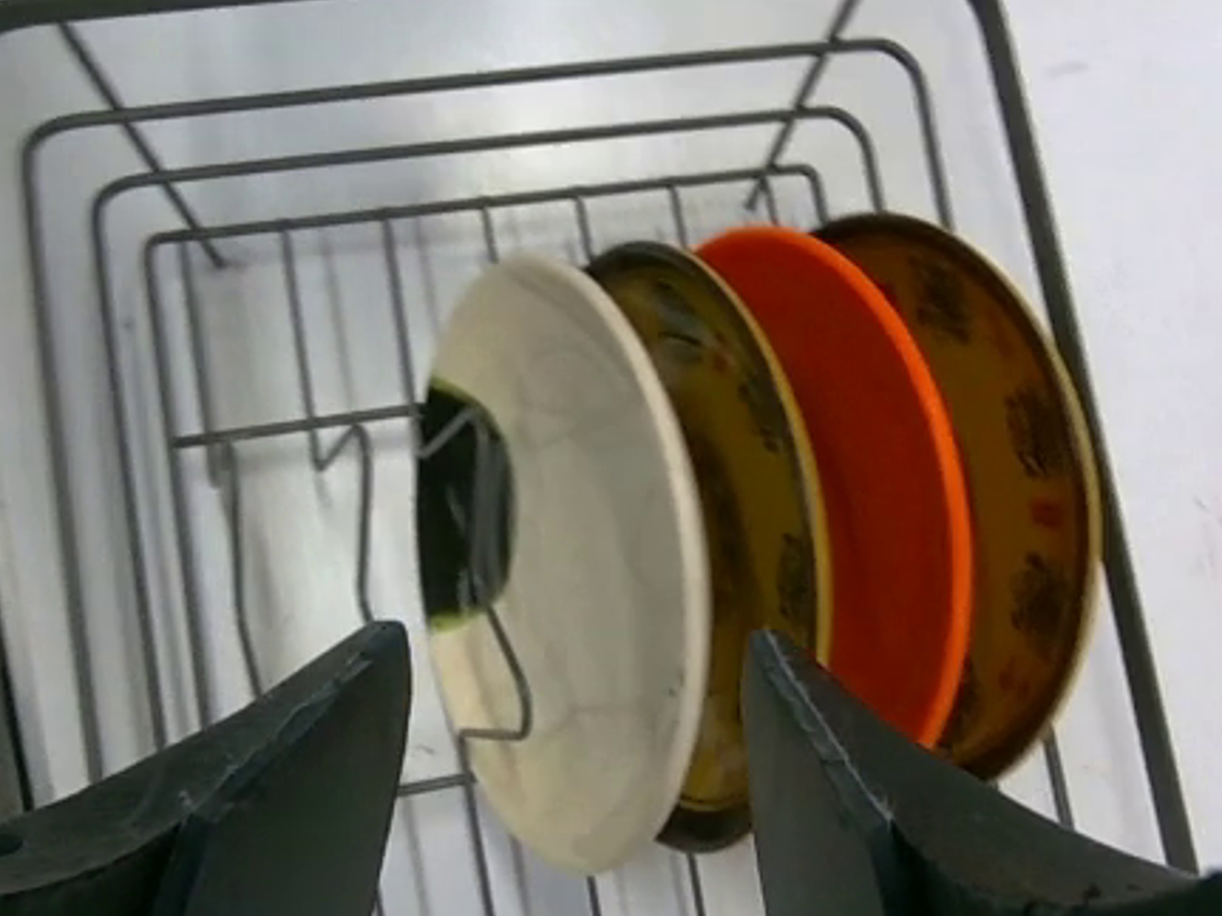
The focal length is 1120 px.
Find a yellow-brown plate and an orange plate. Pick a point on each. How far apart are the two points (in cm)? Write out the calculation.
Yellow-brown plate: at (1016, 409), depth ≈ 24.1 cm
Orange plate: at (894, 494), depth ≈ 23.2 cm
Difference across the image ≈ 3.4 cm
Depth difference = 24.1 − 23.2 = 0.9 cm
Distance = √(difference across the image² + depth difference²) = √(3.4² + 0.9²) = 3.5 cm
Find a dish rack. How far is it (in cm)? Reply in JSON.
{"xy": [222, 197], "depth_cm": 35.0}
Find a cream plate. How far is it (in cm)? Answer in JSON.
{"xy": [599, 602], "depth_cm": 24.4}
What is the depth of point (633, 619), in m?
0.231
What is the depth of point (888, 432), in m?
0.230
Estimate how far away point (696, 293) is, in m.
0.244
